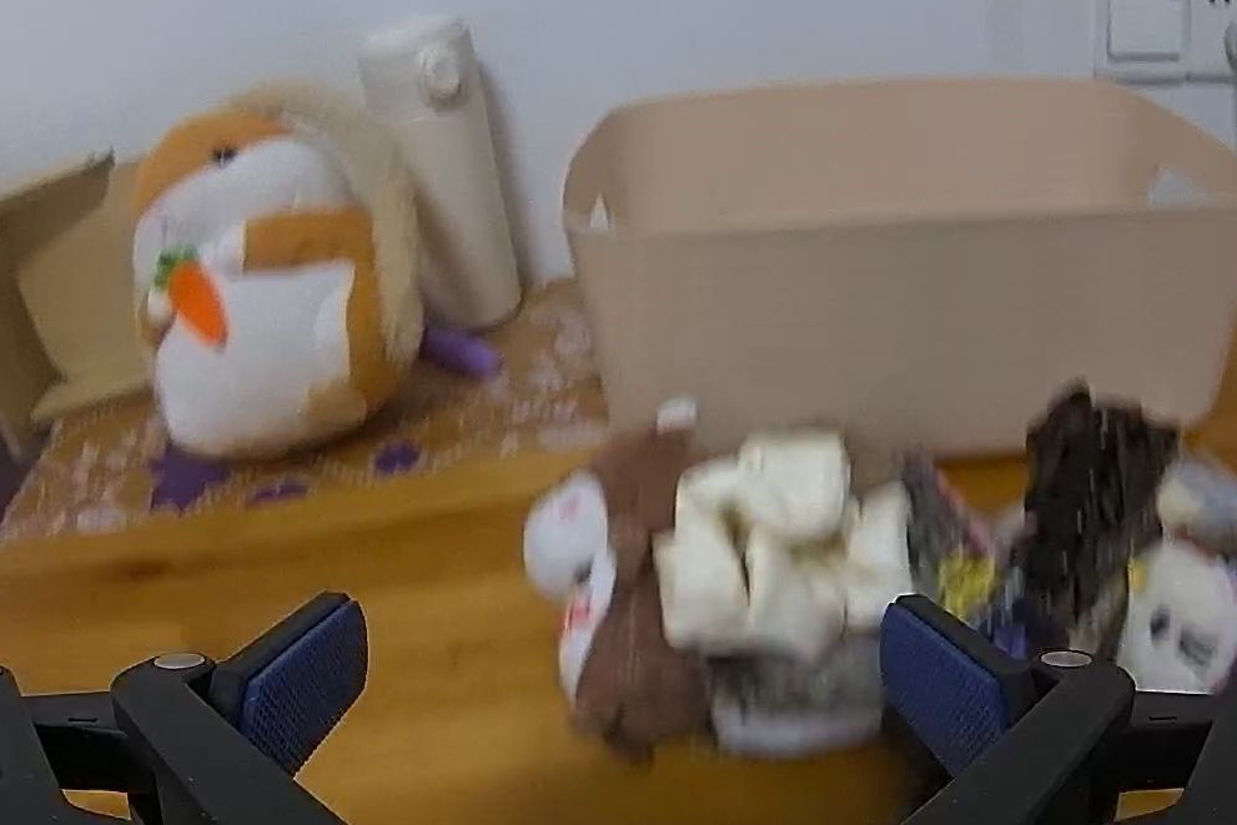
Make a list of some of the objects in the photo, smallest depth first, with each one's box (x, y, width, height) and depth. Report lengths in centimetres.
brown and white plush toy: [524, 404, 186, 355], 28.4 cm
orange and white plush toy: [132, 84, 290, 374], 39.8 cm
white bottle: [358, 19, 163, 311], 46.7 cm

